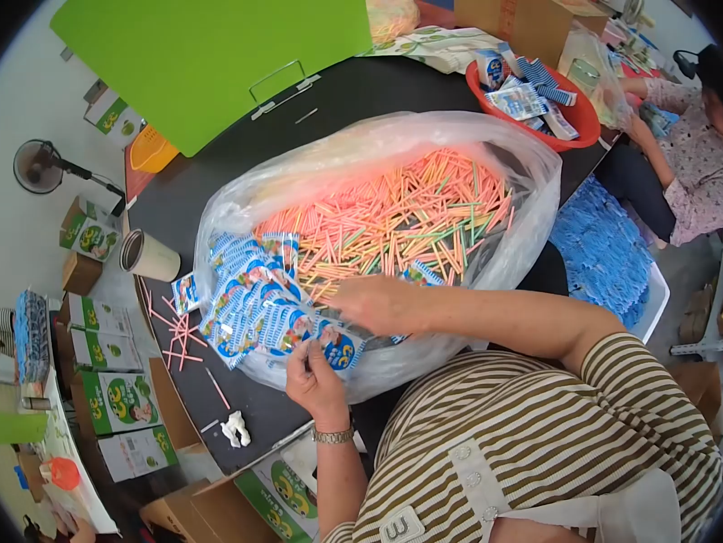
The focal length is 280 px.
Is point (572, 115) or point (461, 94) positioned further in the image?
point (461, 94)

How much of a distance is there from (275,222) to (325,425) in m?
0.336

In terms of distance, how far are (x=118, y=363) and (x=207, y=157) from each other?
3.971 feet

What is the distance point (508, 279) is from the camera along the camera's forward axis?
12.89 inches

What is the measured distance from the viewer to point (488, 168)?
1.416ft

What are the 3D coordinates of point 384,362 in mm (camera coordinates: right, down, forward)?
(32, 126, 371)

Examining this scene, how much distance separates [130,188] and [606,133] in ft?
4.657

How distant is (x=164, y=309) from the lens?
484 millimetres

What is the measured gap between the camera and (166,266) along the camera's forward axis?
0.465 metres

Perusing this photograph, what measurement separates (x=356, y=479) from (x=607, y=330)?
35.7 cm

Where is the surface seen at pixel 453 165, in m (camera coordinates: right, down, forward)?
(0.159, -0.183, 0.437)

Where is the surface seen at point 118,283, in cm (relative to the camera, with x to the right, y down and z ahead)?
(-169.0, 6.7, 137.1)

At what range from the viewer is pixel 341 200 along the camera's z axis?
0.449 m

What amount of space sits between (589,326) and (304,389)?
335 mm

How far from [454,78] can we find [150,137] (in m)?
0.906

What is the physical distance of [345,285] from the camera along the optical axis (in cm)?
32.2

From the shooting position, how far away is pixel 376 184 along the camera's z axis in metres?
0.450

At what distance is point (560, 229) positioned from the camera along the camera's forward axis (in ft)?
1.801

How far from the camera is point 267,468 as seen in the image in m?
0.655

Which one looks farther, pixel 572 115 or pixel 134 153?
pixel 134 153
